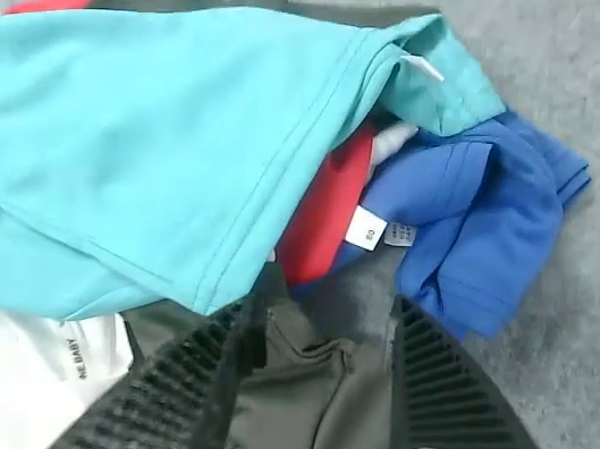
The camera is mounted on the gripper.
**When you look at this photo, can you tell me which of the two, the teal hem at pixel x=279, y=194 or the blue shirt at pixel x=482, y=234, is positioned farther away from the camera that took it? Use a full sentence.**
Comparing the teal hem at pixel x=279, y=194 with the blue shirt at pixel x=482, y=234, the object at greater depth is the blue shirt.

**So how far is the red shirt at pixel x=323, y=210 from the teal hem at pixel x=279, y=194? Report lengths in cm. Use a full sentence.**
The red shirt at pixel x=323, y=210 and the teal hem at pixel x=279, y=194 sit about 3.7 centimeters from each other.

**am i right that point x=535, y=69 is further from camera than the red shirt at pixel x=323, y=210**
Yes.

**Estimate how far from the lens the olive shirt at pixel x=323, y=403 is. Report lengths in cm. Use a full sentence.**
The olive shirt at pixel x=323, y=403 is at a depth of 24.3 centimeters.

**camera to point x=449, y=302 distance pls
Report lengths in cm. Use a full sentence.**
Measured from the camera, point x=449, y=302 is 24.0 centimeters away.

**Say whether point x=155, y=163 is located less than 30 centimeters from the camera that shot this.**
Yes.

